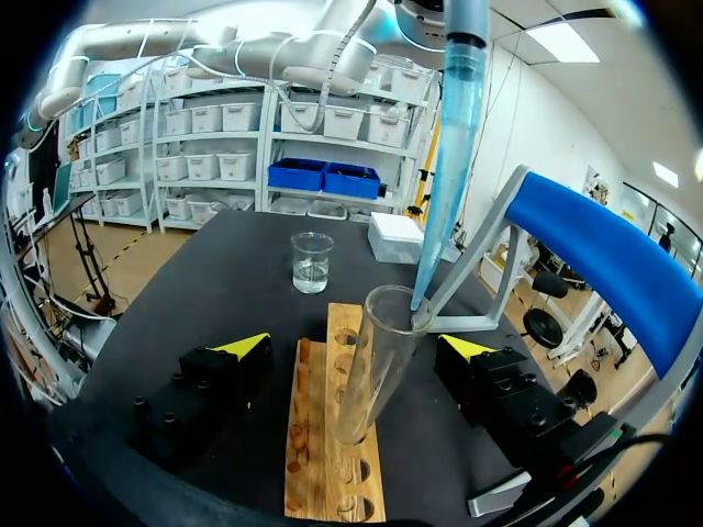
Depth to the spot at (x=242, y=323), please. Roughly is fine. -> 0.3 meters
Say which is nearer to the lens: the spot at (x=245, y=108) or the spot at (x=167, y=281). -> the spot at (x=167, y=281)
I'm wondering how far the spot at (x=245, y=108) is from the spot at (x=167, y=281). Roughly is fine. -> 1.6 meters
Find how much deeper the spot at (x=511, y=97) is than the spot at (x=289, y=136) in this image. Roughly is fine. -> 0.3 meters
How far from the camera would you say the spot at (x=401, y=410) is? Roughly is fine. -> 0.2 meters
